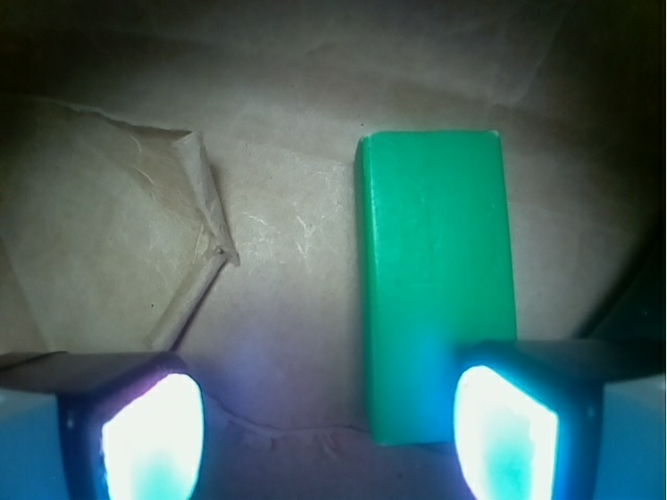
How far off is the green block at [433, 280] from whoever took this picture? 2.5 inches
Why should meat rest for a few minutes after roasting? Resting helps the meat hold on to its juices when it is cut.
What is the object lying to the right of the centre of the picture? A green rectangular block
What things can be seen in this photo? A green block, torn brown paper, and two glowing gripper fingers
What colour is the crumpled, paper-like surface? Brownish grey
